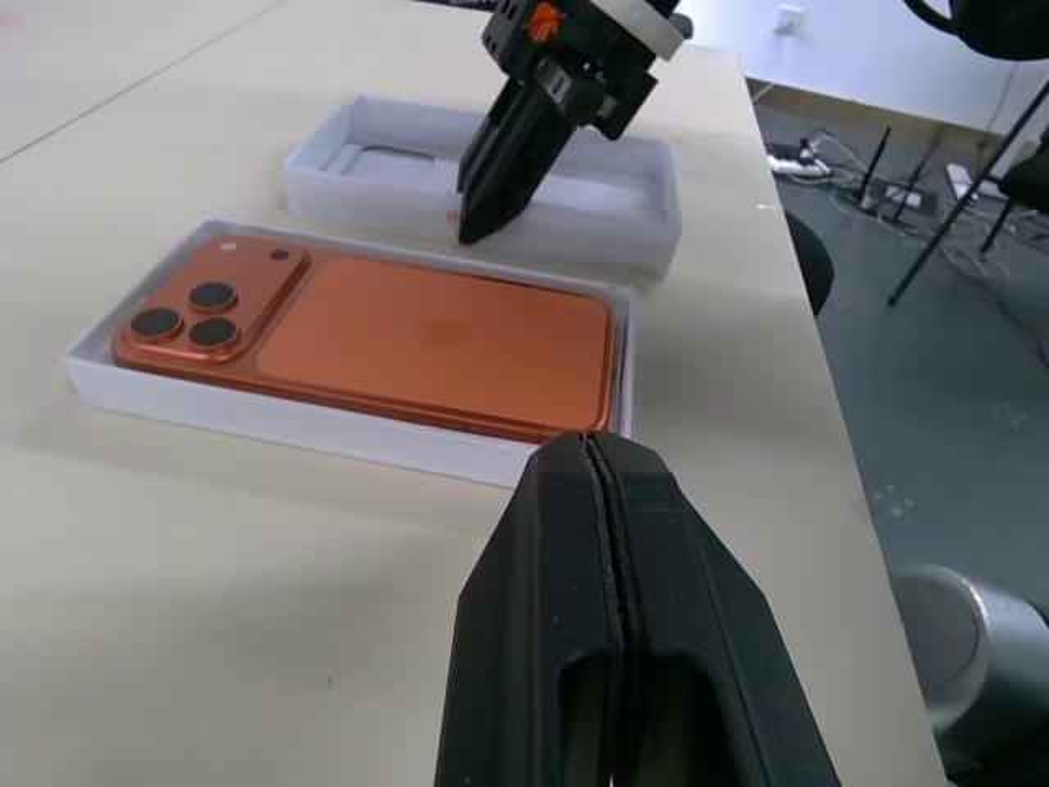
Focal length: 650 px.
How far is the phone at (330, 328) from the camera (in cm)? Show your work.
Physical size ≈ 15.7 cm
Opposite edges: (148, 297), (611, 377)
Apparent size = √((611 - 148)² + (377 - 297)²) = 470 px
Depth = focal length · physical size / apparent size = 650 · 15.7 / 470 = 21.7 cm
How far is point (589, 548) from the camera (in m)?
0.065
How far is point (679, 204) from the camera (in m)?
0.339
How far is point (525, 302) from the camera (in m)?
0.239
